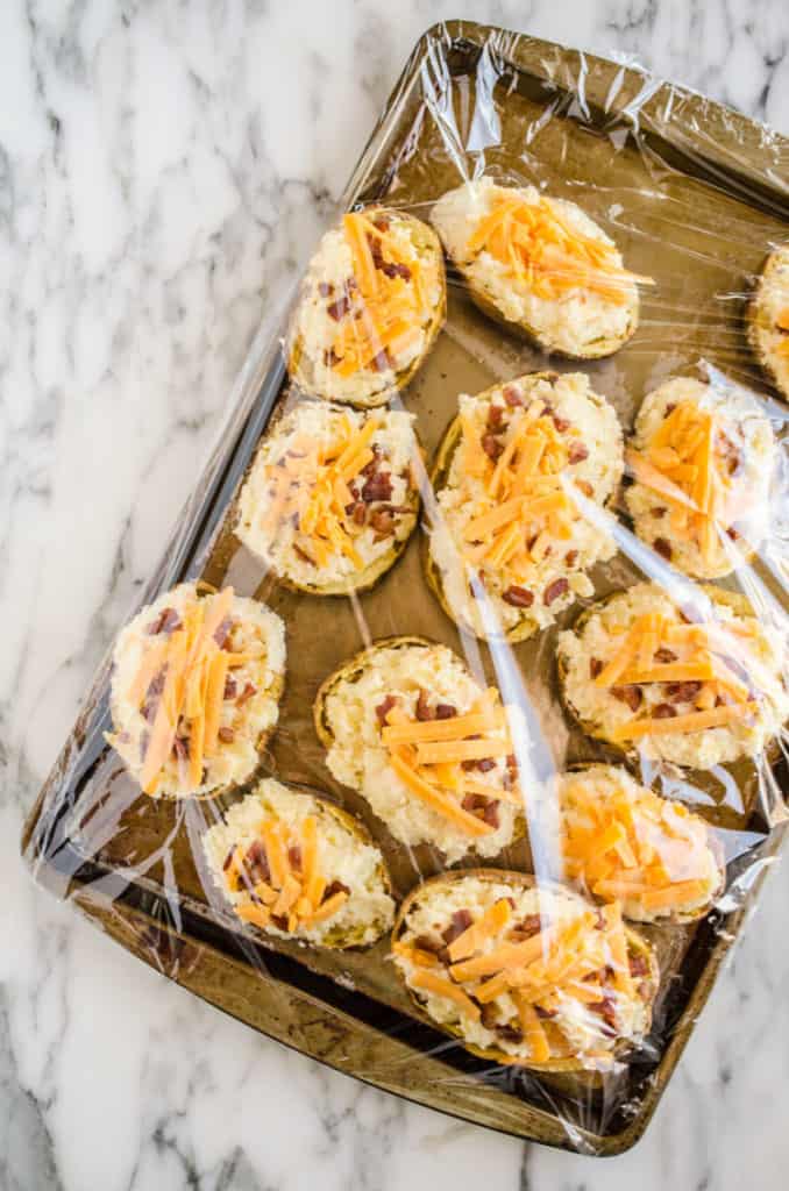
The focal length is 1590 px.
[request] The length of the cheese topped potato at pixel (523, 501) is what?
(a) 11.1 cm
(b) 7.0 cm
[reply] a
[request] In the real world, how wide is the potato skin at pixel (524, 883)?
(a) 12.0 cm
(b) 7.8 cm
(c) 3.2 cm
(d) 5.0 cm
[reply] b
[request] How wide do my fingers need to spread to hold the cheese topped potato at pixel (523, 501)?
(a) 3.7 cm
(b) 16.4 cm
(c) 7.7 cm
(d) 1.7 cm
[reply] c
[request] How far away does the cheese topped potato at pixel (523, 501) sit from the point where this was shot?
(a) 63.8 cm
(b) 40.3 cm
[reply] a
